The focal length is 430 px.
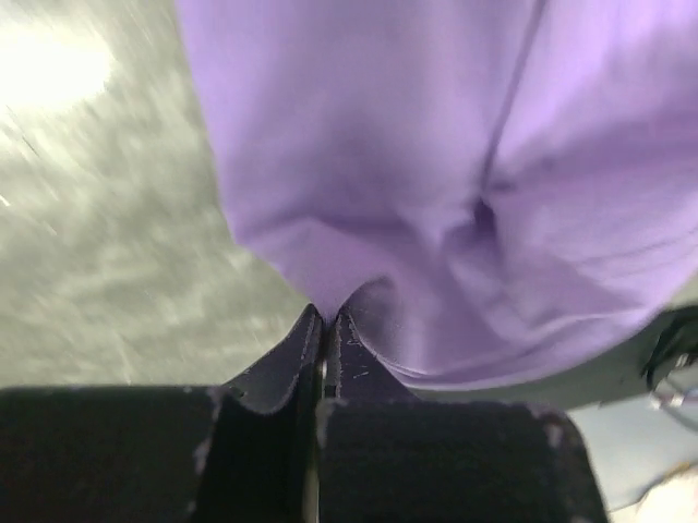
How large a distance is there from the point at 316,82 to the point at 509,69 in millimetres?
69

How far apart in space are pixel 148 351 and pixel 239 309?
0.154 feet

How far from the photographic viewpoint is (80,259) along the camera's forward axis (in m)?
0.16

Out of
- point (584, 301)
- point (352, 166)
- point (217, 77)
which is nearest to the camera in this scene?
point (217, 77)

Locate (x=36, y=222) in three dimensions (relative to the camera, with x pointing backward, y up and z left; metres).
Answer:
(-0.146, 0.014, 0.108)

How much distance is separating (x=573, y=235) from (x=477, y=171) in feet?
0.19

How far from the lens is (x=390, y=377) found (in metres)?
0.09

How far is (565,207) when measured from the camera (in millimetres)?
182

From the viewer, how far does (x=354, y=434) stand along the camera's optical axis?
0.103 ft

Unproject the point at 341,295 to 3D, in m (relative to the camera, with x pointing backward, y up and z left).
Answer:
(-0.145, -0.011, 0.002)

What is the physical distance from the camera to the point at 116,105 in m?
0.13

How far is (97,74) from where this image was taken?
125 millimetres

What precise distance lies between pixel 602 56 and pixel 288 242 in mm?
135

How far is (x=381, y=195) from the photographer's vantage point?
0.17m

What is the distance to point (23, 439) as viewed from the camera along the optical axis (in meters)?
0.03

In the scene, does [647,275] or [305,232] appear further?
[647,275]

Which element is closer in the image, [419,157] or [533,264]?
[419,157]

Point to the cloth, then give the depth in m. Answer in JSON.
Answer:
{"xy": [436, 185], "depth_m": 0.169}
